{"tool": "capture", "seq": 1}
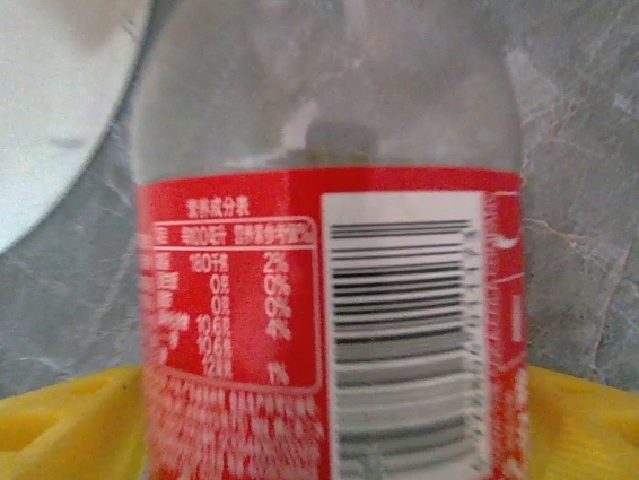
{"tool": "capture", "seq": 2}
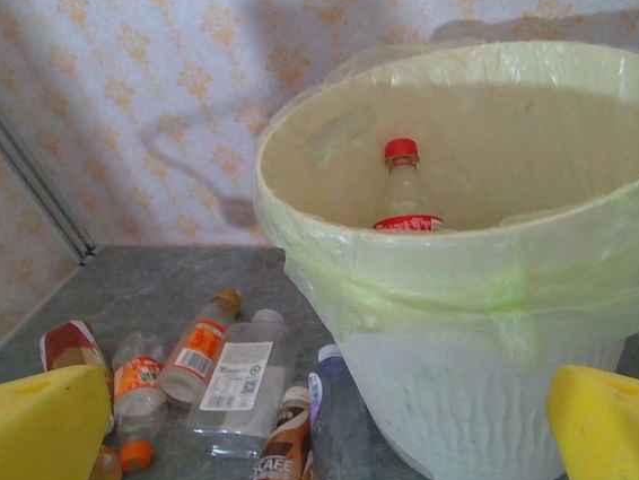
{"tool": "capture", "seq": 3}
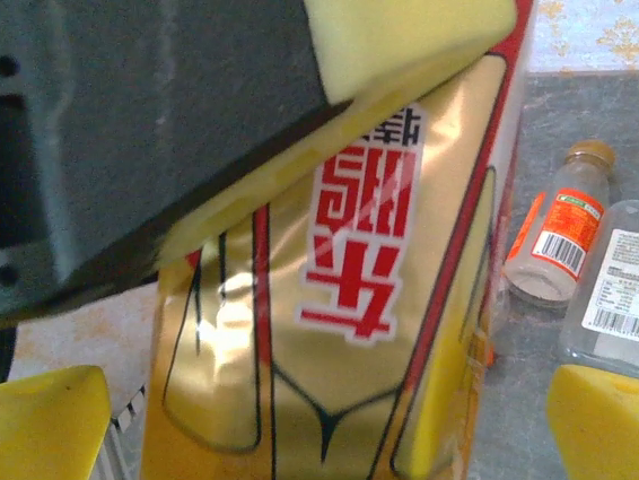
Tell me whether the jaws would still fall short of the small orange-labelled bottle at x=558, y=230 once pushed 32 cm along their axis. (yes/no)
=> no
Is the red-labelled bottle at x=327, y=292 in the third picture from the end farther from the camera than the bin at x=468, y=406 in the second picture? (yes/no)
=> no
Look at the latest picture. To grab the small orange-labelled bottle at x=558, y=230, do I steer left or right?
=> right
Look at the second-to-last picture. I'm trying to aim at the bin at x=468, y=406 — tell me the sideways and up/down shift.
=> 8.9 cm right, then 15.2 cm down
